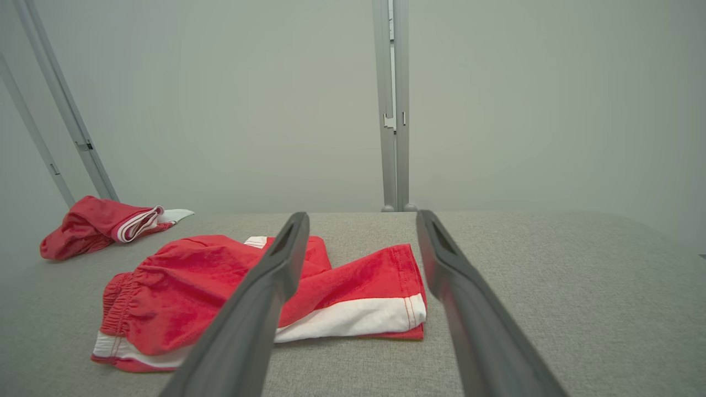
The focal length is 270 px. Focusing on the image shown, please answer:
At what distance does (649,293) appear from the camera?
0.276 metres

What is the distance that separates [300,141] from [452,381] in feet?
2.215

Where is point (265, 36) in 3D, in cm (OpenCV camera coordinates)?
(-22.1, -40.3, 67.3)

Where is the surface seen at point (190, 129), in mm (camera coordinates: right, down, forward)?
(-493, -204, 809)

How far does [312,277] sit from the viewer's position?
0.266 metres

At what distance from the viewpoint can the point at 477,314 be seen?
0.218 feet

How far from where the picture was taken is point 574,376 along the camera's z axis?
0.208 metres

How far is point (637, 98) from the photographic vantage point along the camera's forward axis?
60.0cm

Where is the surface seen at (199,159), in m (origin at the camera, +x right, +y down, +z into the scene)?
(-0.481, -0.119, 0.844)

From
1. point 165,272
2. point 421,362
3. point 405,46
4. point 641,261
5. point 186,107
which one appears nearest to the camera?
point 421,362

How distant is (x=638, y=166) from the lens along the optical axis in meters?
0.659

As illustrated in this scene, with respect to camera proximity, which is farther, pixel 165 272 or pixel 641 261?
pixel 641 261

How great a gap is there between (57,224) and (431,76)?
3.814 feet

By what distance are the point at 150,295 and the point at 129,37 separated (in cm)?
83.4

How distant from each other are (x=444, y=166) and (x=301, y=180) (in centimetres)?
41.5

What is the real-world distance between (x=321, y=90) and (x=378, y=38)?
185 millimetres

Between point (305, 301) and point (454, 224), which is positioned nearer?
point (305, 301)

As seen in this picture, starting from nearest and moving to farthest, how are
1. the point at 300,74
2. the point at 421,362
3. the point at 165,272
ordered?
the point at 421,362 → the point at 165,272 → the point at 300,74

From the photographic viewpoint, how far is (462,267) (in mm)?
79

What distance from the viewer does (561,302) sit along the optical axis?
273 millimetres

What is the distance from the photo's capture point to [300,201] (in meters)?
0.850

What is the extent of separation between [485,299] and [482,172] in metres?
0.741

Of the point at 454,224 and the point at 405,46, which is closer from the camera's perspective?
the point at 454,224
